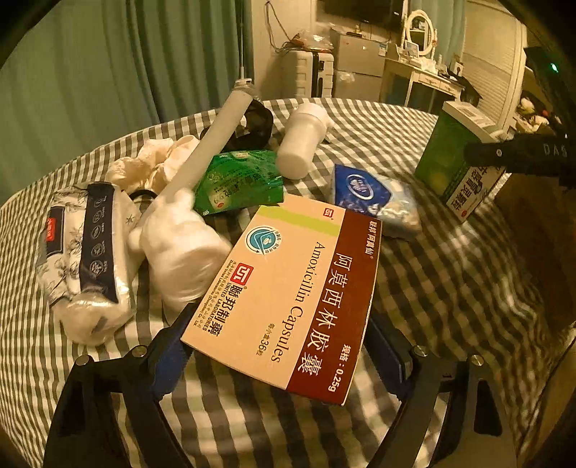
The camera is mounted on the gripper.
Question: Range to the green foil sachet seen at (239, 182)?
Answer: Its depth is about 14.3 centimetres.

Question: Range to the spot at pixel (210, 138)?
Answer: Its depth is about 15.7 centimetres.

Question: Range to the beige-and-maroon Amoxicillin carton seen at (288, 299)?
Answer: Its depth is about 9.5 centimetres.

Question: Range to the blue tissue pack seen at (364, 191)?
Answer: Its depth is about 15.9 centimetres.

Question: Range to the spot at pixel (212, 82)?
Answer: Its depth is about 139.7 centimetres.

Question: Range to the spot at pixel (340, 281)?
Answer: Its depth is about 10.0 centimetres.

